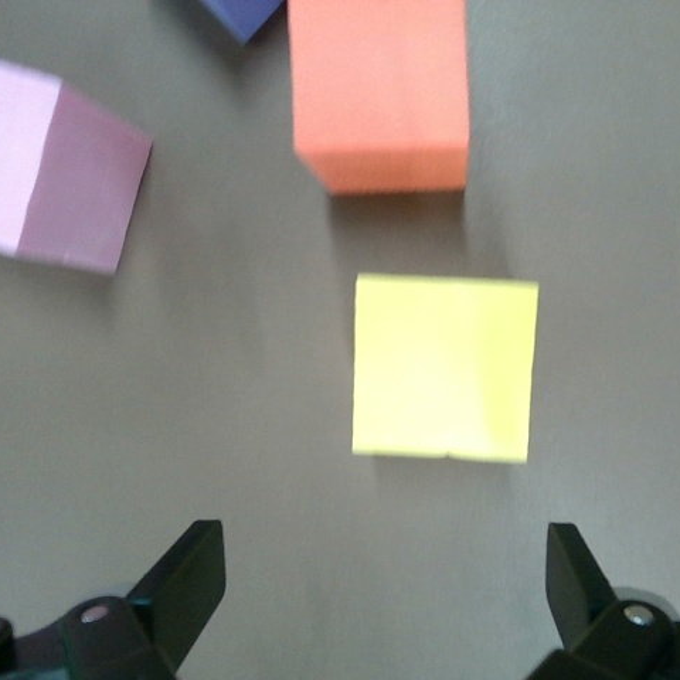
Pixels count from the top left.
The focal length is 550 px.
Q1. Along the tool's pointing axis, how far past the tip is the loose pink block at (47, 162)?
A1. 4.1 cm in the pointing direction.

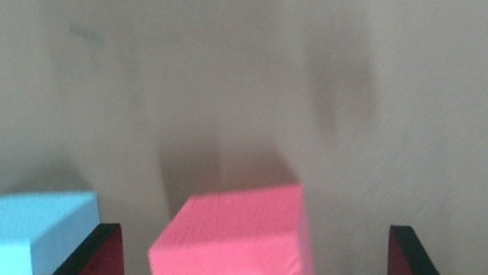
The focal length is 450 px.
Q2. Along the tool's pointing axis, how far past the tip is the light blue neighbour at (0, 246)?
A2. 1.5 cm in the pointing direction.

